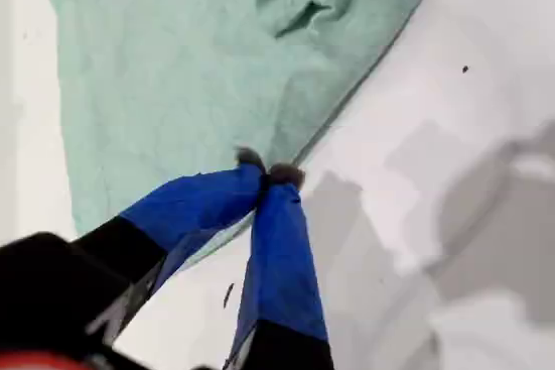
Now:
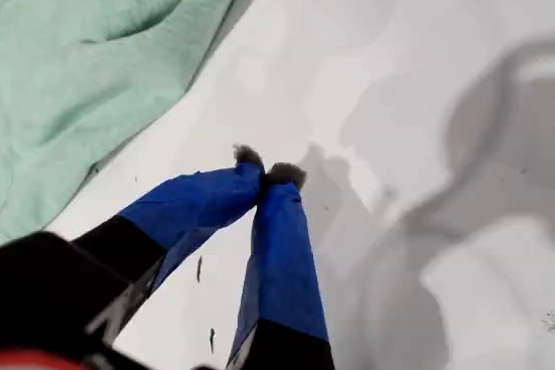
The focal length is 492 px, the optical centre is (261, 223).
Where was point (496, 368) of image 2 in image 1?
out of view
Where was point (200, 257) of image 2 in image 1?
[233, 288]
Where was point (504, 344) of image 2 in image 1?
out of view
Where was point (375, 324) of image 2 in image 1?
out of view
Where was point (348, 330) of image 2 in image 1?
out of view
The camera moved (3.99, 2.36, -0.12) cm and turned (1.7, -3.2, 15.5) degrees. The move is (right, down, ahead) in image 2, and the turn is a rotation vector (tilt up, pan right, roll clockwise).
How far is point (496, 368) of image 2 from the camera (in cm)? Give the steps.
In image 1: out of view, so can't triangulate
Depth ≈ 17.0 cm
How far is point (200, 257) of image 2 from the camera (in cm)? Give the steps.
In image 1: (233, 288)
Lens distortion: small
Without the rotation = (233, 288) rotated by (-1.7, 3.2, -15.5) degrees = (281, 304)
Shift in x = 281 − 200 = 81 px
Pixels from centre = 281 − 261 = 20 px
Depth = (focal length × move right − pixels from centre × move ahead) ÷ shift = (492 × 3.99 − 20 × (-0.12)) ÷ 81 = (1963.08 − (-2.4)) ÷ 81 = 1965.48 ÷ 81 = 24.3 cm
